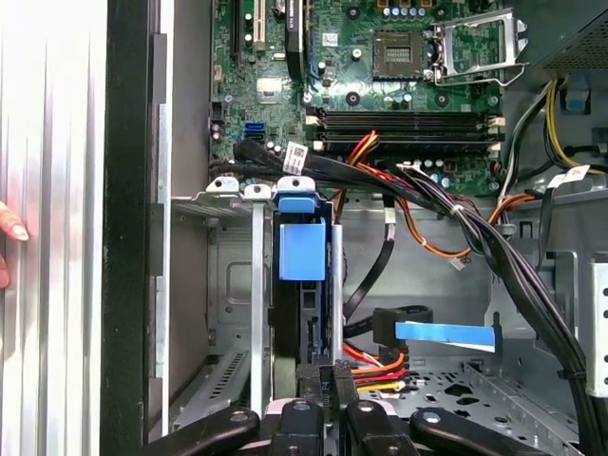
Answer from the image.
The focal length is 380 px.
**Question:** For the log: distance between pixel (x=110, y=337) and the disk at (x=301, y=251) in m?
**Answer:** 0.089

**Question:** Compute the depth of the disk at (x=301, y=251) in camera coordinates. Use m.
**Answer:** 0.174

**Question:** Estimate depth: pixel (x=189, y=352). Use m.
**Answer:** 0.259

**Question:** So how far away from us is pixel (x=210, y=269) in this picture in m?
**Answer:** 0.326

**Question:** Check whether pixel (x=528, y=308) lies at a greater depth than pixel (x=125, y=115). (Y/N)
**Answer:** Y.

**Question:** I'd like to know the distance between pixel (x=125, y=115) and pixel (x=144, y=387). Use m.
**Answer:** 0.116

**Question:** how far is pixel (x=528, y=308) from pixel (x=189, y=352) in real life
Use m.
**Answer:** 0.213

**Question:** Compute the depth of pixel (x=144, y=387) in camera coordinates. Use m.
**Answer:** 0.159

